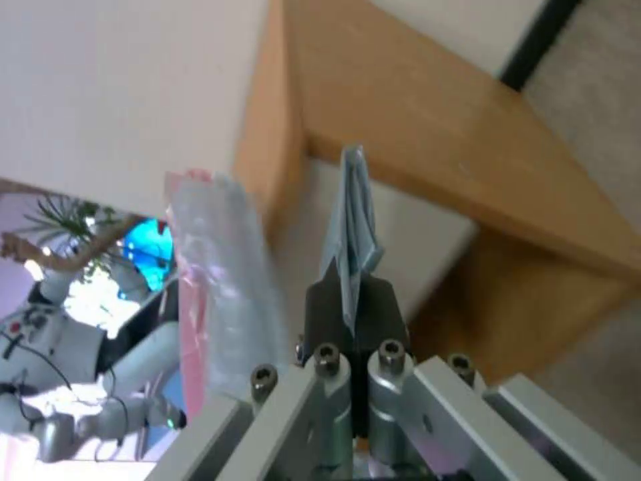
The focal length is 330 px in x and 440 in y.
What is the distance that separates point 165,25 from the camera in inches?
18.13

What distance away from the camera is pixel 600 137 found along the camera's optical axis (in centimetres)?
45.6

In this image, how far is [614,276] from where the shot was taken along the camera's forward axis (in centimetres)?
35.5

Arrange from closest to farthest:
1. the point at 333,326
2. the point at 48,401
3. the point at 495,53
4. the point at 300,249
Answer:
the point at 333,326 < the point at 300,249 < the point at 495,53 < the point at 48,401

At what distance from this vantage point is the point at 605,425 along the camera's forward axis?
1.306 ft

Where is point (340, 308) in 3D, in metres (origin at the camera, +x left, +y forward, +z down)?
(-0.007, 0.118, 0.018)

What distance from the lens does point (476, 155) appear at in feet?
1.05

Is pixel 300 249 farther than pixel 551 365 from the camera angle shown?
No

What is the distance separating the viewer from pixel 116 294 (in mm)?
1567

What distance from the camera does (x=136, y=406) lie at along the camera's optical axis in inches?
53.59

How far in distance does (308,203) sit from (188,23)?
0.37 meters

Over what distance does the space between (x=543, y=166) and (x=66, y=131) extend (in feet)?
2.32

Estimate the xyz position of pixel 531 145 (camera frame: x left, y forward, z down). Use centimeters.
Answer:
(-28.0, 43.0, -9.7)

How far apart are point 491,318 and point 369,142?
0.37 meters

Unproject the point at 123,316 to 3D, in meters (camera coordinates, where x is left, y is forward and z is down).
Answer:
(0.934, 1.521, 0.264)

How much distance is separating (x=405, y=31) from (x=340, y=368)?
1.566 feet

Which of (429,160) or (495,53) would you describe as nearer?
(429,160)

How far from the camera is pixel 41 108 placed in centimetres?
50.1

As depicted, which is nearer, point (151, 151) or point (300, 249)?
point (300, 249)

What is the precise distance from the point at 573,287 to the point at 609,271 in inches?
2.29

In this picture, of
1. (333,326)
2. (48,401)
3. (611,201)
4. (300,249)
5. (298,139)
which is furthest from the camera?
(48,401)

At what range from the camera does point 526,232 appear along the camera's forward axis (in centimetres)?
29.2

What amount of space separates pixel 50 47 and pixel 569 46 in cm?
78.4
